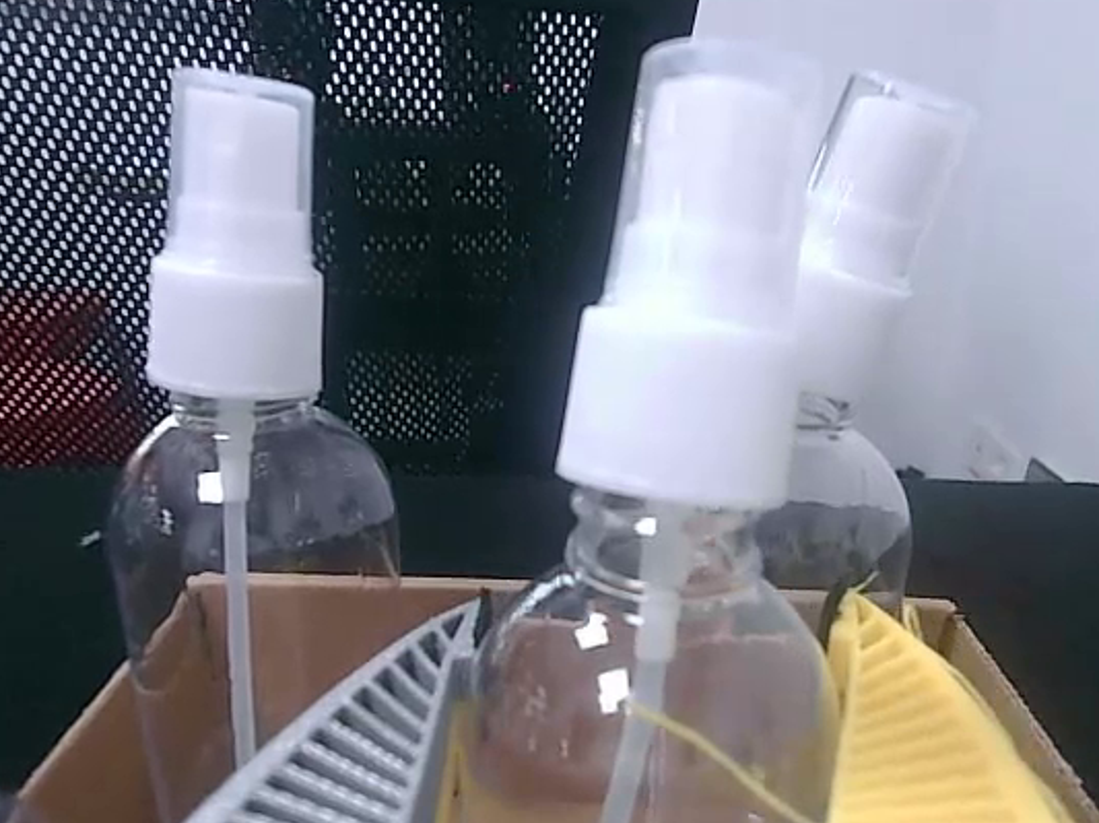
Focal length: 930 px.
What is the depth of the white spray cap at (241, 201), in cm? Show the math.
Actual size ≈ 4.0 cm
Edges: (232, 399), (247, 78)
Size in the image = √((247 − 232)² + (399 − 78)²) = 321 px
Distance = focal length × actual size ÷ size in the image = 930 × 4.0 ÷ 321 = 11.6 cm
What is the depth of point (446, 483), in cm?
37.4
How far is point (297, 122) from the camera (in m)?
0.123
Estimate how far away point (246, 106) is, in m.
0.118
